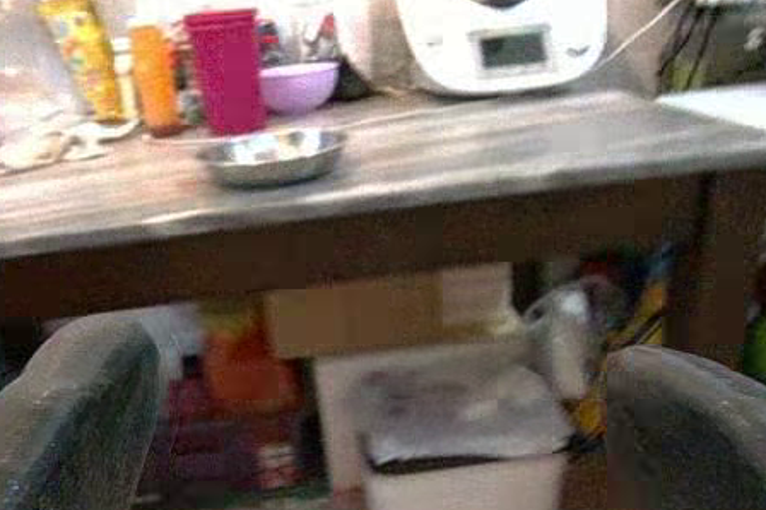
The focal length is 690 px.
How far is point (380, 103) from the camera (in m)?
1.044
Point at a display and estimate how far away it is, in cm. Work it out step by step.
Pixel: (513, 52)
Edges: (481, 54), (546, 47)
Apparent size = √((546 - 481)² + (54 - 47)²) = 65 px
Real size ≈ 8.9 cm
Depth = focal length · real size / apparent size = 690 · 8.9 / 65 = 94.5 cm
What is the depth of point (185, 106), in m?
1.081
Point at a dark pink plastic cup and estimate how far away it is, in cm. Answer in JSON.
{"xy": [229, 67], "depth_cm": 91.0}
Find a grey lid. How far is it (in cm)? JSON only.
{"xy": [462, 454], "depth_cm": 102.9}
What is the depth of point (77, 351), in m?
0.083
